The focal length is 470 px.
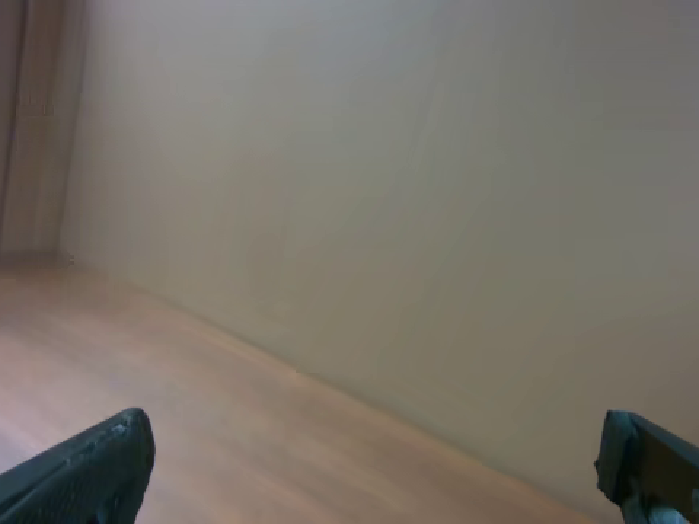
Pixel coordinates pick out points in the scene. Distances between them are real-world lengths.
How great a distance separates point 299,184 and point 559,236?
41.3cm

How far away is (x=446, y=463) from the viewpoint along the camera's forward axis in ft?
2.135

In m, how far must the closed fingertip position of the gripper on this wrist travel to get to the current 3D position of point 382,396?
0.682

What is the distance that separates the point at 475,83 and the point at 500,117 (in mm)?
60

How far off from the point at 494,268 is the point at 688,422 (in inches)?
12.10

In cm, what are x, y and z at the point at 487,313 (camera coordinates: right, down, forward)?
(19.7, 7.4, 66.3)

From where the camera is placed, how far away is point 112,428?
0.085 meters

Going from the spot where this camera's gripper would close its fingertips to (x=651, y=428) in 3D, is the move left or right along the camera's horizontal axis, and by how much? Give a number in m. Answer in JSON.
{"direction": "right", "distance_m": 0.047}

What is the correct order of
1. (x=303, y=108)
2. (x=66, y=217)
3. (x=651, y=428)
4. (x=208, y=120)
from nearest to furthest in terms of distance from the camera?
1. (x=651, y=428)
2. (x=303, y=108)
3. (x=208, y=120)
4. (x=66, y=217)

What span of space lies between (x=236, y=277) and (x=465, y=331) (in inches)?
16.44

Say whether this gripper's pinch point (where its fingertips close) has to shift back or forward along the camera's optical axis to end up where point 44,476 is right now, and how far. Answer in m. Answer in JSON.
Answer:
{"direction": "back", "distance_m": 0.026}

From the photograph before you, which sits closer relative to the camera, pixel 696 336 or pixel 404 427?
pixel 696 336

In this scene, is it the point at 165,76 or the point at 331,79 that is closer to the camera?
the point at 331,79

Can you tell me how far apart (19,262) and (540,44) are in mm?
993

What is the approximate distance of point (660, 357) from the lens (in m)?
0.565

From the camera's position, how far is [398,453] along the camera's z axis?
648mm

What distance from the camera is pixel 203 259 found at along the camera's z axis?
0.892 m

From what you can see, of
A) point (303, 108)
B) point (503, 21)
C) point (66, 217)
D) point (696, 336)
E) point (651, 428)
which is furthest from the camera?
point (66, 217)

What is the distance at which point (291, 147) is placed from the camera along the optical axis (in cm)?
78.4

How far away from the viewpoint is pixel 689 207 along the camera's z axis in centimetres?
53.8

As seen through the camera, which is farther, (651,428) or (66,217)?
(66,217)

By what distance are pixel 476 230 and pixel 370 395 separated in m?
0.314

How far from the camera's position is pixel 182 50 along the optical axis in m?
0.865

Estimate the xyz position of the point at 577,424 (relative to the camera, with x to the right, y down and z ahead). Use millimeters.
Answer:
(311, 221, 619)

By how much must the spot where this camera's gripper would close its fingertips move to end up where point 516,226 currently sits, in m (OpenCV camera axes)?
(0.223, -0.084, 0.538)

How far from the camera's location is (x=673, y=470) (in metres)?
0.072

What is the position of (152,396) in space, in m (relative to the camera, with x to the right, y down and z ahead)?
(-0.257, 0.177, 0.638)
